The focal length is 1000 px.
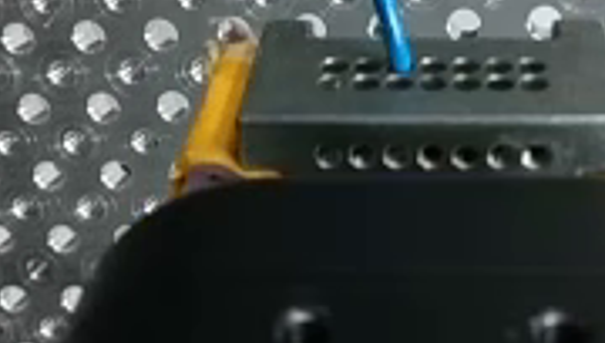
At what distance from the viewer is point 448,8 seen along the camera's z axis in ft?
0.811

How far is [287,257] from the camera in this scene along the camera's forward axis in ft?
0.267

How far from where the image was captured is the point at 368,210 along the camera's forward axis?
8.6 centimetres

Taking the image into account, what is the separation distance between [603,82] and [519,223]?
3.8cm

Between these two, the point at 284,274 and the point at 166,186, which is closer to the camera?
the point at 284,274

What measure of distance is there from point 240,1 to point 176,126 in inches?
1.61

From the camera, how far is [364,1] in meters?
0.251

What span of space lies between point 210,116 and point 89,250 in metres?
0.190

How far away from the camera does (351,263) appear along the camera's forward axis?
8.0 centimetres

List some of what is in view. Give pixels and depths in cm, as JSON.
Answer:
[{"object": "grey connector", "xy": [431, 95], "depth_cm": 11.4}]

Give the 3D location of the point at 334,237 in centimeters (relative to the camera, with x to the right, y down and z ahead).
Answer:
(0.3, 0.5, 8.3)

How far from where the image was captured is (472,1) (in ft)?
0.804

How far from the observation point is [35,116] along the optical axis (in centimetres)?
28.9

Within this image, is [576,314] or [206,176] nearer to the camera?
[576,314]

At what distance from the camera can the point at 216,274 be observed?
8.0 cm

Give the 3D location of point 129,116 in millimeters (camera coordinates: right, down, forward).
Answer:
(-47, -15, 281)

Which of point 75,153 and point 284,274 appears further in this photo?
point 75,153
